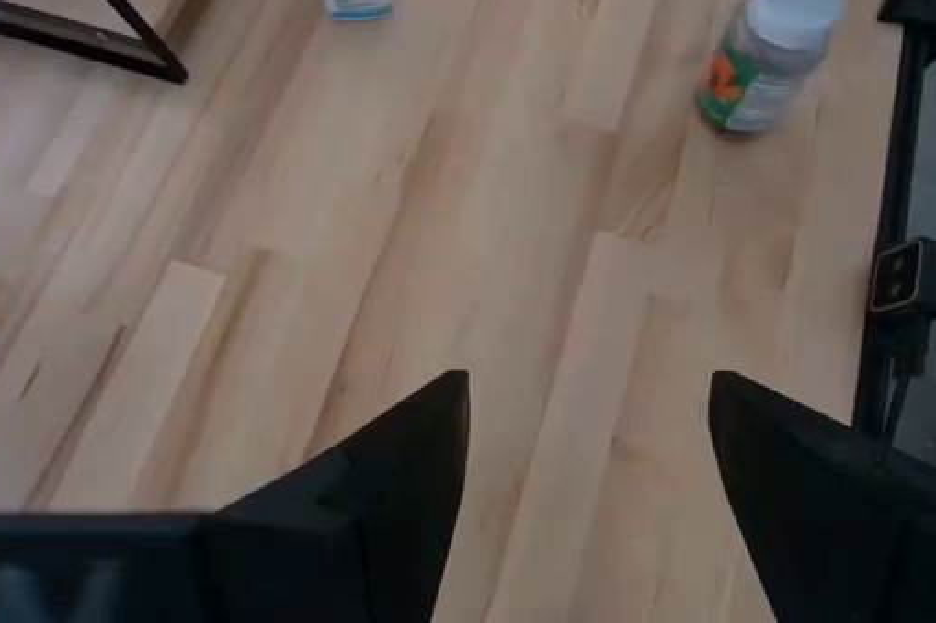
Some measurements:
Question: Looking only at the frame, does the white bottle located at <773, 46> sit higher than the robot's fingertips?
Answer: Yes.

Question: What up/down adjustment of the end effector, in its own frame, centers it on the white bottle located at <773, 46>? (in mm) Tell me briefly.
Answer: The gripper should go 76 millimetres up.

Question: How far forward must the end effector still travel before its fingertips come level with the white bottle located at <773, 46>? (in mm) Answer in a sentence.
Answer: The remaining forward travel before the fingers are even with the white bottle located at <773, 46> is 288 millimetres.

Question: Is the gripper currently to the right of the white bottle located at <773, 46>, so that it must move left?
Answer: no

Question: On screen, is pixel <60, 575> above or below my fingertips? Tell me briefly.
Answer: Pixel <60, 575> appears below the fingertips in the image.

